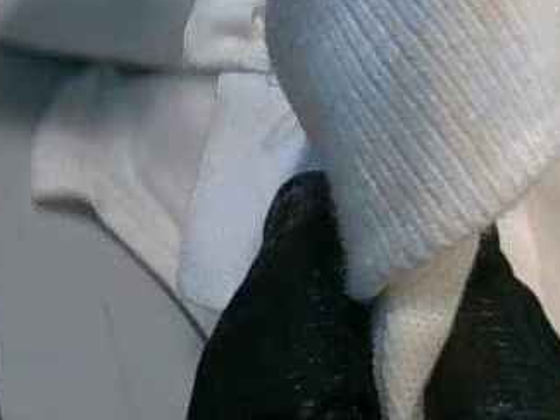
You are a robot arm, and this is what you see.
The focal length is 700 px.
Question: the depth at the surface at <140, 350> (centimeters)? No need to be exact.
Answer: It's 27 cm away.

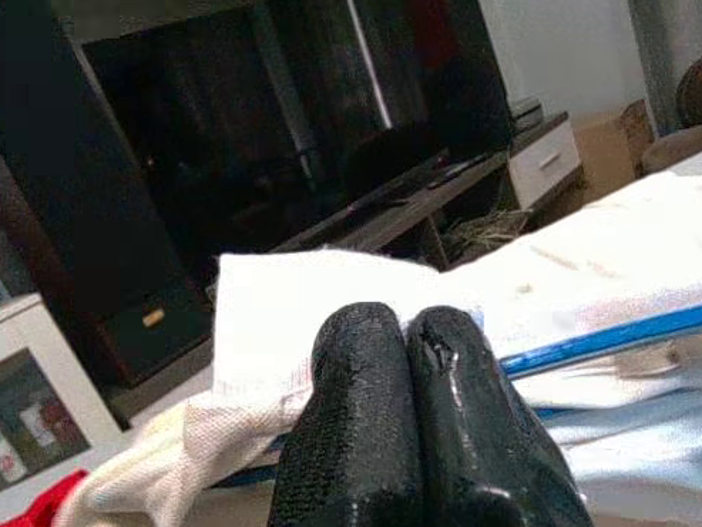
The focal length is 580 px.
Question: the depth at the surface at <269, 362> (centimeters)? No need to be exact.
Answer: It's 10 cm away.

